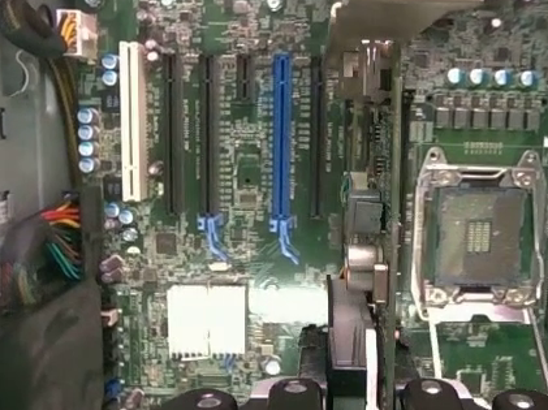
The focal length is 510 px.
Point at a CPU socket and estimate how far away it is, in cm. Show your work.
Pixel: (478, 232)
Edges: (475, 316), (481, 166)
Apparent size = sqrt((481 - 475)^2 + (316 - 166)^2) = 150 px
Real size ≈ 8.7 cm
Distance = focal length * real size / apparent size = 510 * 8.7 / 150 = 29.6 cm
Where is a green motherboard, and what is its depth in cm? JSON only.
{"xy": [250, 271], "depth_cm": 29.8}
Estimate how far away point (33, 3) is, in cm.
25.2
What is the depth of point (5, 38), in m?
0.23
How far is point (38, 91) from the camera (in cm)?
26.0
